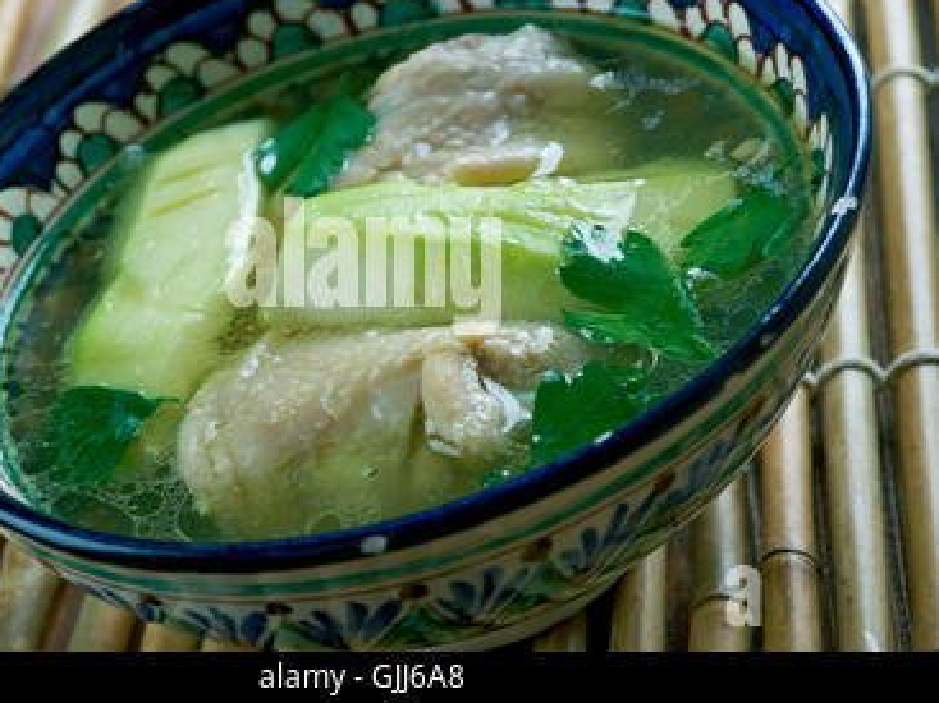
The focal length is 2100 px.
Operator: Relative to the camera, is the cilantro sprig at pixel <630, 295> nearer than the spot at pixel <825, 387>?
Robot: Yes.
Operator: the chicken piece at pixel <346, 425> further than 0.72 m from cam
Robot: No.
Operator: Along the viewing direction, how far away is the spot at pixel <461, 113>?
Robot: 0.39 m.
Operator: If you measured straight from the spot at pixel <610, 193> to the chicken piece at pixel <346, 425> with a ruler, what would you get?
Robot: 0.06 m.
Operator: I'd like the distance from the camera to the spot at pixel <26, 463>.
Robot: 0.36 m.
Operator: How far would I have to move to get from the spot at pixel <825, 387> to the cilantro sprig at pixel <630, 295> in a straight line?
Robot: 0.07 m.
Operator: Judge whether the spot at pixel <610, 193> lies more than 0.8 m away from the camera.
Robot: No.
